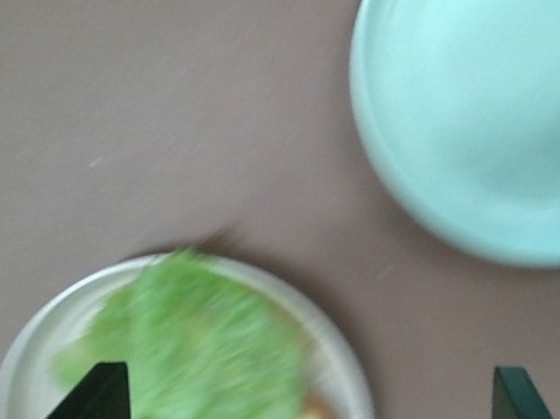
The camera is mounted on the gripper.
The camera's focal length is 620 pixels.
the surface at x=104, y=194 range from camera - 35.6 cm
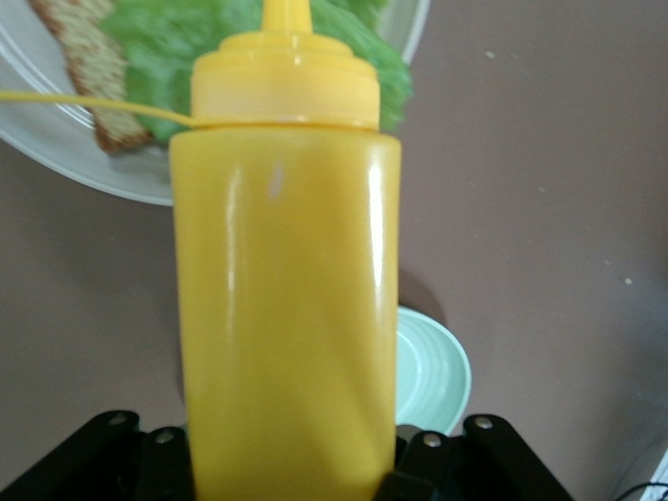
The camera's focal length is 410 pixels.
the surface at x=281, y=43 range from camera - 7.3 cm
